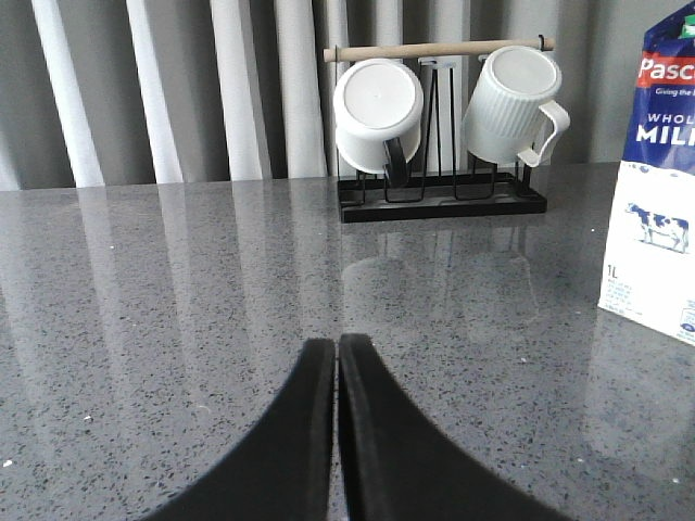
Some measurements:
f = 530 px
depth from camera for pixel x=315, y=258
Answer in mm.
About 495 mm
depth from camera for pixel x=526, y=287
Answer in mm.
About 426 mm
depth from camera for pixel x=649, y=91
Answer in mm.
About 318 mm
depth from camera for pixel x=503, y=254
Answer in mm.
About 489 mm
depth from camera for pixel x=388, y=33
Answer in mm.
About 719 mm
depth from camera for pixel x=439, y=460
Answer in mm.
About 68 mm
